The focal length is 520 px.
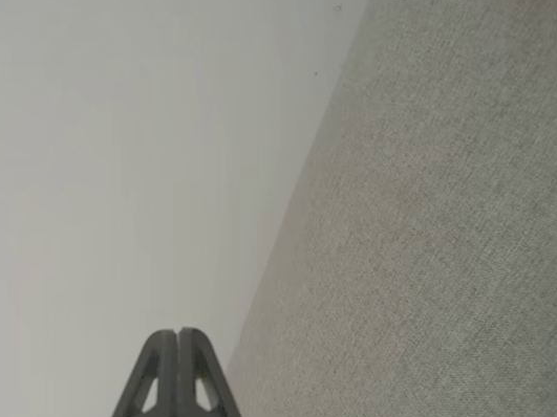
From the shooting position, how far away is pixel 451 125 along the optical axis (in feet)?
0.790

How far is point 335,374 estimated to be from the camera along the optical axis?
0.905 feet

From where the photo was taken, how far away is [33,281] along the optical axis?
0.547 m

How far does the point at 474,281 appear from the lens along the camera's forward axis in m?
0.207

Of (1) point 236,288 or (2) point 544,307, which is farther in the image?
(1) point 236,288

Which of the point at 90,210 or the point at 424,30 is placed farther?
the point at 90,210

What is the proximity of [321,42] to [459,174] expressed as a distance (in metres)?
0.390

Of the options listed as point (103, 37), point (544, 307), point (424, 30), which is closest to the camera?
point (544, 307)

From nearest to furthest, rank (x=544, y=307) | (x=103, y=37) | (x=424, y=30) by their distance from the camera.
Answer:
(x=544, y=307) < (x=424, y=30) < (x=103, y=37)

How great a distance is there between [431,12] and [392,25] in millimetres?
42

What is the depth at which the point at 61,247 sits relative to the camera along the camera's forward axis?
54.8cm

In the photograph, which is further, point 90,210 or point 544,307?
point 90,210

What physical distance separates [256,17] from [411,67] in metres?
0.318

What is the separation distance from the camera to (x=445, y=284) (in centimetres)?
21.9

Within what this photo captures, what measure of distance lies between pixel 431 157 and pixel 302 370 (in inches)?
5.64

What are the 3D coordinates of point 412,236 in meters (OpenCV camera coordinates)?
(0.058, 0.013, 0.245)

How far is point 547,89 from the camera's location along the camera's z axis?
0.648ft

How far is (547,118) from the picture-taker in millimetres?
194

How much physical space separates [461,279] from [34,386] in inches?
21.59

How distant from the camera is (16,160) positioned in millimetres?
534

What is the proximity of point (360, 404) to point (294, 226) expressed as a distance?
164 millimetres

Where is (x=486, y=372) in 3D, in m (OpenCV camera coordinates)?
(0.070, 0.057, 0.191)

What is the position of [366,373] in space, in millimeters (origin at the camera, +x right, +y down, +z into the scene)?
(41, 78, 252)
